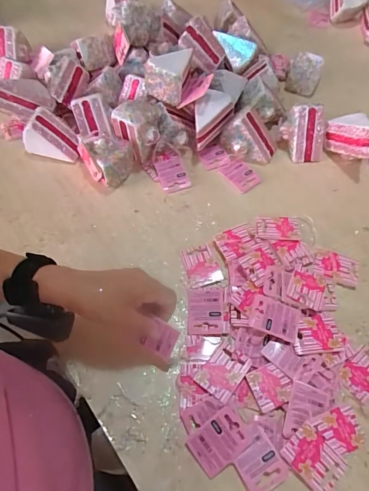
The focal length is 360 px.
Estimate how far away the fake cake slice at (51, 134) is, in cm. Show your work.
Edges: (22, 138), (77, 138)
True span ≈ 8.9 cm
Span in the image = 77 - 22 = 55 px
Depth = focal length · true span / span in the image = 360 · 8.9 / 55 = 58.3 cm
